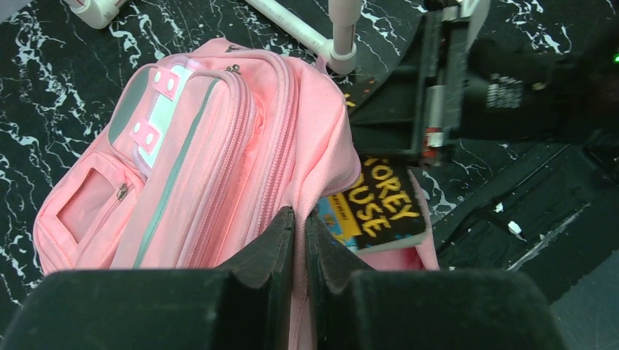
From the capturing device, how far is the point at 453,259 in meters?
0.380

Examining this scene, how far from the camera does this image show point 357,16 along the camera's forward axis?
1.066 ft

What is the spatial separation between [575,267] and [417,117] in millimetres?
320

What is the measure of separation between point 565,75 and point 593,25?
0.366 meters

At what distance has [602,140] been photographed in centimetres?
18.6

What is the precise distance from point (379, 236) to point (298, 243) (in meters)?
0.107

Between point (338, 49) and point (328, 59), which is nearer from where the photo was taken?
point (338, 49)

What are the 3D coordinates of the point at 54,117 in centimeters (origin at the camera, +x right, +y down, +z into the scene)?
(-39.2, -9.6, 48.9)

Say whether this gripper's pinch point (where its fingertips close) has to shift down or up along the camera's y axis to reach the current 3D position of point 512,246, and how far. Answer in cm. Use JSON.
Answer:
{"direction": "down", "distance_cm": 6.4}

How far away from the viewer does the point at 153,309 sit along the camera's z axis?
0.102 feet

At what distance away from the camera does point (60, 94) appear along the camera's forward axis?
497 millimetres

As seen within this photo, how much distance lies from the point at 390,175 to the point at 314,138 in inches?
3.79

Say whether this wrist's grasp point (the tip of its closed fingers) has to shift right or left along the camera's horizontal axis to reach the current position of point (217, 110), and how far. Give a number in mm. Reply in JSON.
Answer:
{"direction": "left", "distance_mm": 44}

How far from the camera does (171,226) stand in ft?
0.546

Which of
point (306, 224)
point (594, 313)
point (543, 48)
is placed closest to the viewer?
point (306, 224)

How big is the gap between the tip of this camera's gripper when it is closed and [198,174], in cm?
5.8

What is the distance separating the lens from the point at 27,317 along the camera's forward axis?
0.031m

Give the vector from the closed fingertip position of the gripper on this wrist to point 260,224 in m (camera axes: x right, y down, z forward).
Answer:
(-0.018, 0.005, 0.003)

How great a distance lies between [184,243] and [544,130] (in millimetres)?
224

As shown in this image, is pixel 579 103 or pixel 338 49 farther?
pixel 338 49

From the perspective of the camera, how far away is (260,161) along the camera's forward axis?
0.161 m

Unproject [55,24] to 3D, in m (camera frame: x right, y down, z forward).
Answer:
(-0.420, -0.261, 0.527)

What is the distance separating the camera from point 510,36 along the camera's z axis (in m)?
0.427

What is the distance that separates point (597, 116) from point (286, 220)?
0.183 metres

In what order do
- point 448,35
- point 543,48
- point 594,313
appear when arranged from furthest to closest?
point 543,48 > point 594,313 > point 448,35

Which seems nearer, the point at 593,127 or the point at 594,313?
the point at 593,127

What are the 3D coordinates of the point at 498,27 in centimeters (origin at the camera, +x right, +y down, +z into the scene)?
(27.0, -20.9, 43.1)
